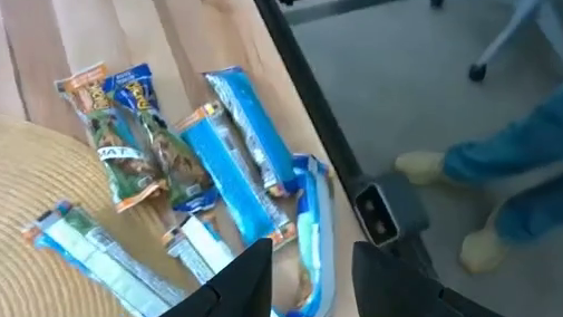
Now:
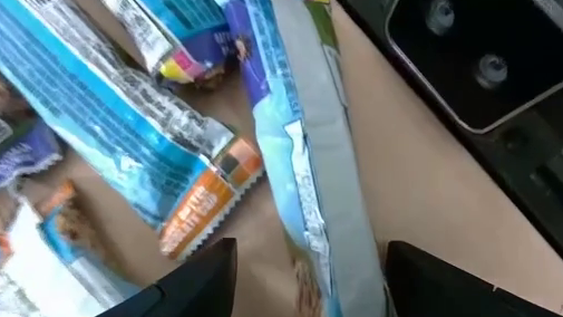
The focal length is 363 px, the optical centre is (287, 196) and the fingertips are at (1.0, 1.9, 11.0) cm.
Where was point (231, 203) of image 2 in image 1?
[280, 245]
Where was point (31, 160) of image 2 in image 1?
[203, 204]
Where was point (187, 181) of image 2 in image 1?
[266, 232]
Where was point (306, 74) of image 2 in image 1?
[322, 207]
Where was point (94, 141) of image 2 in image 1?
[237, 206]
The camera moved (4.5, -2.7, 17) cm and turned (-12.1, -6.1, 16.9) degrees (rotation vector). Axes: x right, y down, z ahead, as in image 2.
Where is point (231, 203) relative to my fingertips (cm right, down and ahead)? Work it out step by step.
Same point in image 1: (280, 245)
Lens distortion: small
Corrected for the turn = (280, 245) rotated by (12.1, 6.1, -16.9) degrees = (322, 163)
Parallax in x = 322 − 231 = 91 px
Pixels from centre = 322 − 287 = 35 px
Depth = (focal length × move right − pixels from centre × move ahead) / parallax = (363 × 4.5 − 35 × 17) / 91 = (1633.5 − 595) / 91 = 1038.5 / 91 = 11.4 cm
Right of the camera = (x − centre x) × depth / focal length = (231 − 287) × 11.4 / 363 = -1.8 cm
Down from the camera = (y − centre y) × depth / focal length = (203 − 196) × 11.4 / 363 = 0.2 cm
Offset = (right, down, depth) − fingertips = (-1.8, 0.2, 11.4) − (1.0, 1.9, 11.0) = (-2.8, -1.7, 0.4) cm
Would closing now pinch that exact spot? maybe
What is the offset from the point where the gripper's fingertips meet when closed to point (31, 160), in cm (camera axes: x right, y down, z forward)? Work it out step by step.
Same point in image 1: (203, 204)
Lens distortion: small
Corrected for the turn = (203, 204) rotated by (12.1, 6.1, -16.9) degrees = (236, 147)
Parallax in x = 236 − 31 = 205 px
Pixels from centre = 236 − 287 = -51 px
Depth = (focal length × move right − pixels from centre × move ahead) / parallax = (363 × 4.5 − (-51) × 17) / 205 = (1633.5 − (-867)) / 205 = 2500.5 / 205 = 12.2 cm
Right of the camera = (x − centre x) × depth / focal length = (31 − 287) × 12.2 / 363 = -8.6 cm
Down from the camera = (y − centre y) × depth / focal length = (160 − 196) × 12.2 / 363 = -1.2 cm
Offset = (right, down, depth) − fingertips = (-8.6, -1.2, 12.2) − (1.0, 1.9, 11.0) = (-9.6, -3.1, 1.2) cm
Would closing now pinch that exact spot? no
